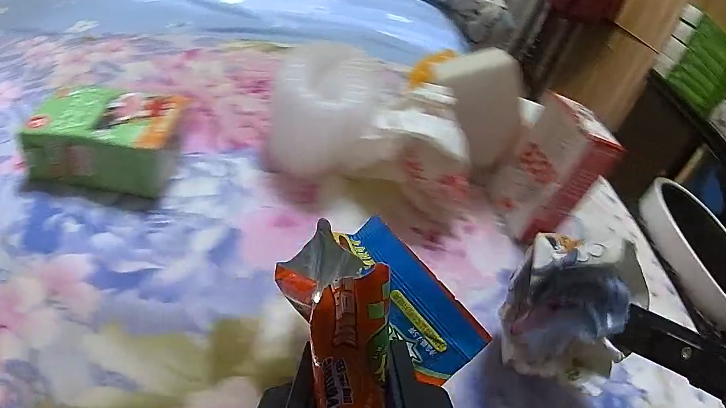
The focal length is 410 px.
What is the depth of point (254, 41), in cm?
32.9
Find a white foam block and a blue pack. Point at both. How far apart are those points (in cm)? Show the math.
White foam block: at (487, 107), depth ≈ 22.1 cm
Blue pack: at (414, 299), depth ≈ 12.8 cm
Offset across the image ≈ 11.6 cm
Depth offset = 22.1 − 12.8 = 9.3 cm
Total distance = √(offset across the image² + depth offset²) = √(11.6² + 9.3²) = 14.9 cm
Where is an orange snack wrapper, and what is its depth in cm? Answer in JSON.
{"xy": [348, 338], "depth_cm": 9.6}
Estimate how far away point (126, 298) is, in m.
0.15
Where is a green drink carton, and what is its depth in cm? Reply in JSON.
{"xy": [100, 140], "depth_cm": 15.9}
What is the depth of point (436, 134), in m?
0.18
